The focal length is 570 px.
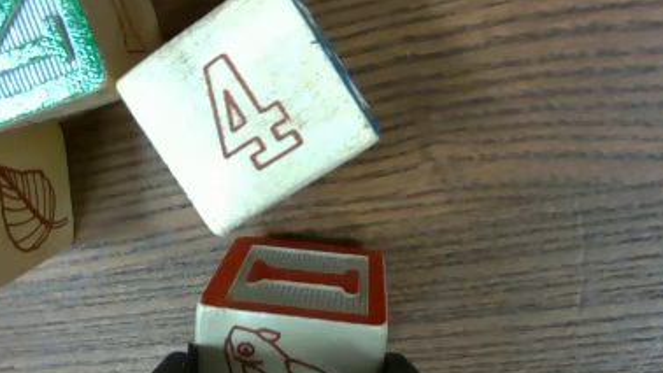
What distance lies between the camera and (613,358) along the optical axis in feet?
0.397

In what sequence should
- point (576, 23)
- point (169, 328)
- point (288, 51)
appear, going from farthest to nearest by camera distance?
point (169, 328), point (576, 23), point (288, 51)

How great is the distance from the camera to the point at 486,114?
0.111m

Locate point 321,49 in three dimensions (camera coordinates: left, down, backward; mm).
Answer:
(2, -20, -82)

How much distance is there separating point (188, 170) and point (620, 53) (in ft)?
0.265

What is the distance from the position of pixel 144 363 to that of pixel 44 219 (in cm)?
4.2

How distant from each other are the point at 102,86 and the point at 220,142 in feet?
0.068

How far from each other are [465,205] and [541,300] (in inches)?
0.99

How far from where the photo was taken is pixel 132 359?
131mm

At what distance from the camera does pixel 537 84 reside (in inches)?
4.31

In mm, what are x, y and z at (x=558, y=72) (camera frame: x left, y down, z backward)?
(-42, -21, -109)

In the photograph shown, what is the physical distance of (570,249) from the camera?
0.382 feet

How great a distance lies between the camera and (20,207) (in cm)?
10.4

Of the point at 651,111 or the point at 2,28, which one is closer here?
the point at 2,28

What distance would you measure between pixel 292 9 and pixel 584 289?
0.082 meters

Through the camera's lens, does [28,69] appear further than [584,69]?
No

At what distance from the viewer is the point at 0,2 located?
0.084 meters

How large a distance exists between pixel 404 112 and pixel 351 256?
30mm

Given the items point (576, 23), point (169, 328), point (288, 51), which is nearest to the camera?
point (288, 51)

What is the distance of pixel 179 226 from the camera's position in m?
0.122

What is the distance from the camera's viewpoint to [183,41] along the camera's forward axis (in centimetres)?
8.3

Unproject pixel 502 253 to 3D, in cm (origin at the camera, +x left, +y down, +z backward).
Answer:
(-3.4, 1.3, -11.8)

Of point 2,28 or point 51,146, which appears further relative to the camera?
point 51,146
